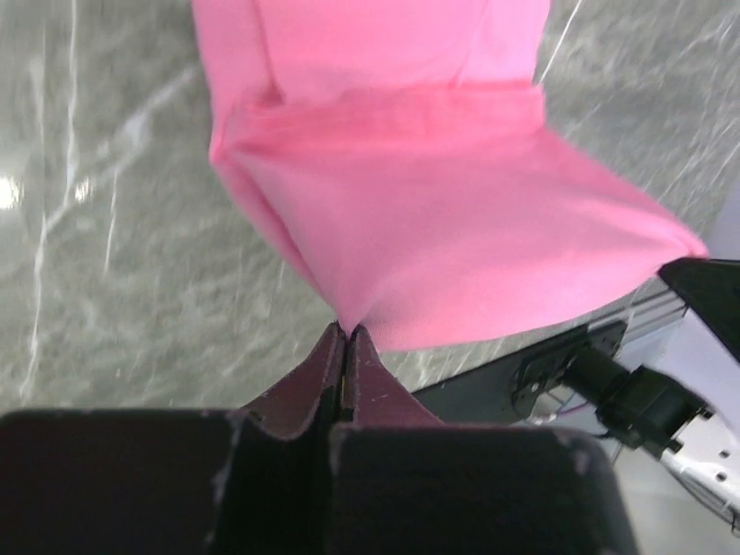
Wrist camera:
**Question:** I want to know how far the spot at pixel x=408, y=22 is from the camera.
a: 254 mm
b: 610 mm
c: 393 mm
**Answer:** a

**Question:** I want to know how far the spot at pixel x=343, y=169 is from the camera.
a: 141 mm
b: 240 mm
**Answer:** b

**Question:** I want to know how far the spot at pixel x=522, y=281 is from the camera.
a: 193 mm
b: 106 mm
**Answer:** a

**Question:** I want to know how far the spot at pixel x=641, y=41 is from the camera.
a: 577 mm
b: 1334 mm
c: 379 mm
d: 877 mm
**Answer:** c

